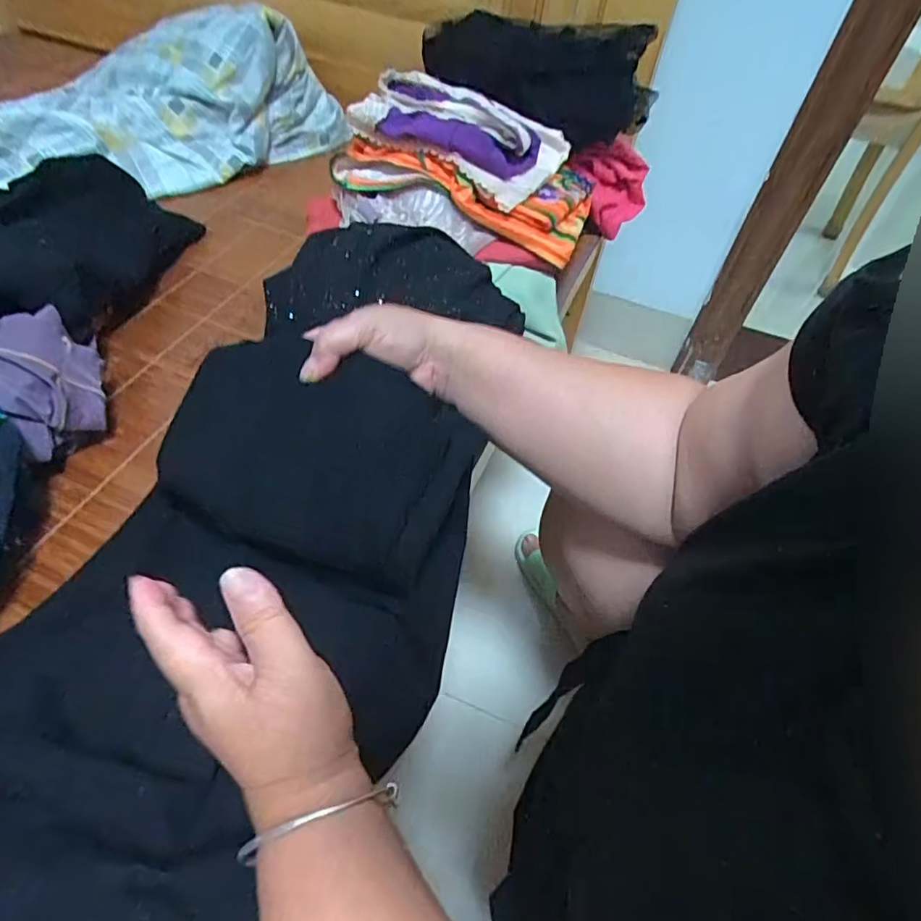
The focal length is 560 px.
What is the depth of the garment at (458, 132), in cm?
60.2
